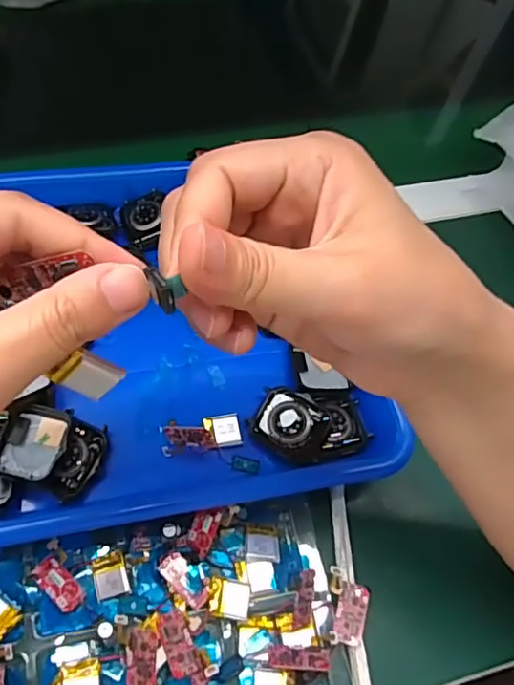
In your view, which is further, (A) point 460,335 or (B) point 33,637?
(B) point 33,637

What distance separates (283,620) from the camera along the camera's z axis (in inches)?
12.31

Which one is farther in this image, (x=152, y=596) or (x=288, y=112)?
(x=288, y=112)

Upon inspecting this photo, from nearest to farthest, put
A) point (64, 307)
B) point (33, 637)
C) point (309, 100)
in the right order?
point (64, 307), point (33, 637), point (309, 100)

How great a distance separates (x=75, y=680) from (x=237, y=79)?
2274 millimetres

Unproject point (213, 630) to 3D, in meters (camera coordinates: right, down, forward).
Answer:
(-0.024, 0.150, 0.312)

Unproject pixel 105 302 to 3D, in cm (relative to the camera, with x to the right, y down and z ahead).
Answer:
(-4.1, -1.1, 15.5)

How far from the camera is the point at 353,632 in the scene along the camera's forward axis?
1.028 feet

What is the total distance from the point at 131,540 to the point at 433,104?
1.06 m

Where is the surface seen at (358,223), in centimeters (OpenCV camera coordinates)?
(3.0, -3.6, 18.0)

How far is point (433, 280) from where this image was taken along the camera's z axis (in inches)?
7.07

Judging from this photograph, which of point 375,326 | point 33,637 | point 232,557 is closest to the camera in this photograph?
point 375,326

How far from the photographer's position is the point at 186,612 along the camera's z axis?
0.30 metres

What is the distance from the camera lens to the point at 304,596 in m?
0.31

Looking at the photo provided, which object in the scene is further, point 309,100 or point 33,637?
point 309,100

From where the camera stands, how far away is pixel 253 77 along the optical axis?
7.299 feet

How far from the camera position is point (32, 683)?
10.97 inches

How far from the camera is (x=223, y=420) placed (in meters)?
0.35

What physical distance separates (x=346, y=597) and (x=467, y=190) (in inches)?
12.79

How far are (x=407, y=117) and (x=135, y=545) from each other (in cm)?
104.4

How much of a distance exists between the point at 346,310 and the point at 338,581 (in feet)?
0.69

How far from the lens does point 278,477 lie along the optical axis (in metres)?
0.35

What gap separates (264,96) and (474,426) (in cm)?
224.6
